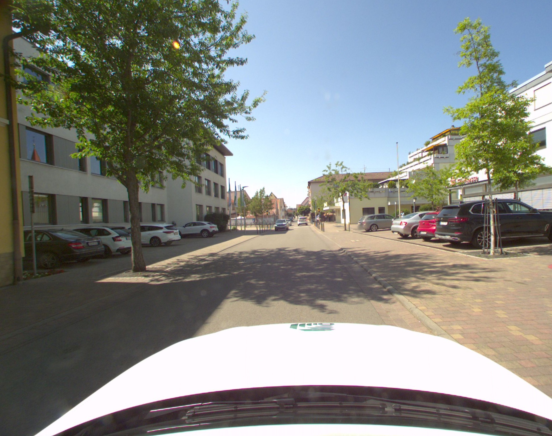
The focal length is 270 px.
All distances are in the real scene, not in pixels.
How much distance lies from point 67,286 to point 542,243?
14.6 meters

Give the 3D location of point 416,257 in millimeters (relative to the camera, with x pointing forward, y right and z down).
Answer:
(8210, 4504, 1241)

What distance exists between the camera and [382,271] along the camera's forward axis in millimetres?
6669

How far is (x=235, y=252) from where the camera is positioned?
12886mm

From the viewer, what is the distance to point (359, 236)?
1773 centimetres

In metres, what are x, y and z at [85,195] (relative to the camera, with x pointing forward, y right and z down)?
(18.97, -11.88, -1.44)

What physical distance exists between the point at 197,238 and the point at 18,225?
1643 cm

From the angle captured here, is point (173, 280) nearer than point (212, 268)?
Yes

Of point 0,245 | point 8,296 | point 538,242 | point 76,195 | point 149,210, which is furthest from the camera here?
point 149,210

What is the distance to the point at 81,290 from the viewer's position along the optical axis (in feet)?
22.3

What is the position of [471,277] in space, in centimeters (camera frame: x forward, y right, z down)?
(529, 413, 124)

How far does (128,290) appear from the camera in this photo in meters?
6.86

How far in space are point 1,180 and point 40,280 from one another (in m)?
2.71

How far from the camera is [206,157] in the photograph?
12164mm

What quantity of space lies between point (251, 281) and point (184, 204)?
958 inches

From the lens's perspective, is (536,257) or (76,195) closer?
(536,257)

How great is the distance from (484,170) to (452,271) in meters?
3.94

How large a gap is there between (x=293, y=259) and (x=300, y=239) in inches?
330

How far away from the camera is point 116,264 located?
1082cm

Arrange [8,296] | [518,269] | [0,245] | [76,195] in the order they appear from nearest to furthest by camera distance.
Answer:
1. [518,269]
2. [8,296]
3. [0,245]
4. [76,195]

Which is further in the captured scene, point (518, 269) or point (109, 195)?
point (109, 195)

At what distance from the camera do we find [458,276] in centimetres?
539

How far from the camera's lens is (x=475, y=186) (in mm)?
21276
